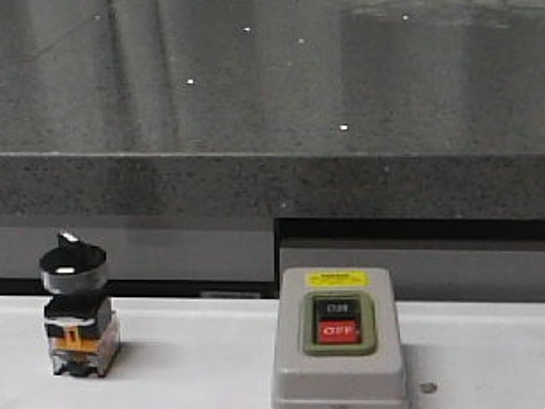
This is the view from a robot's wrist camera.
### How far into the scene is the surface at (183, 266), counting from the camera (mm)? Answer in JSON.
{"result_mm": 537}

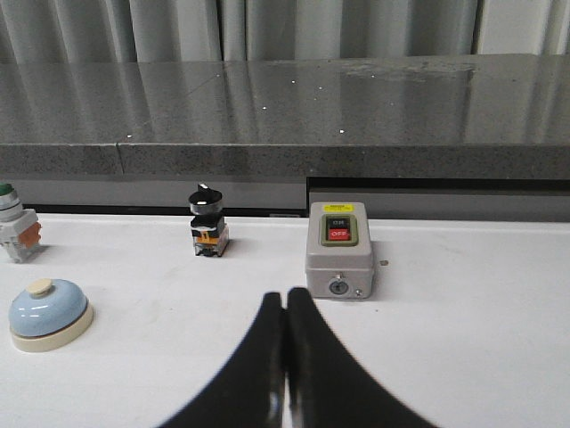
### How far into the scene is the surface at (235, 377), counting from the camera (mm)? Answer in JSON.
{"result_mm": 74}

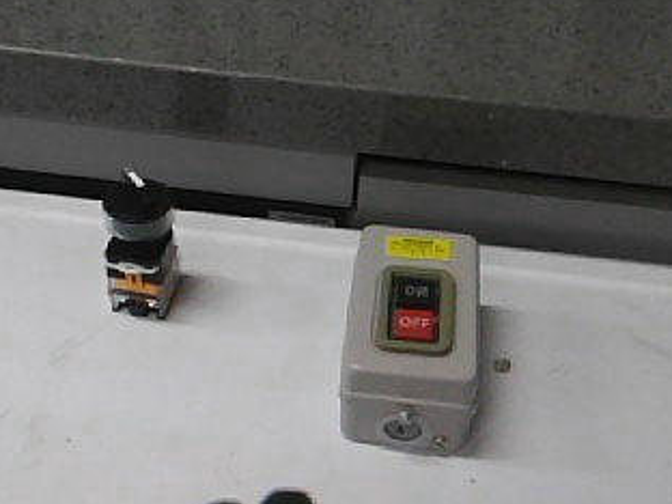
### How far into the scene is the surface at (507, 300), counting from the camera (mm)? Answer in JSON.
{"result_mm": 560}

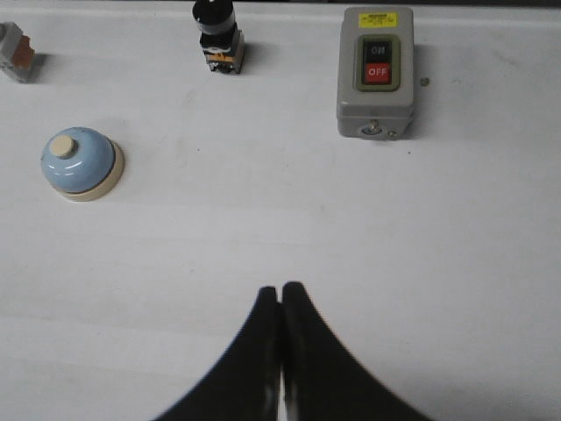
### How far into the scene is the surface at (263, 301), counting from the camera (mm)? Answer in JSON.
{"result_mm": 101}

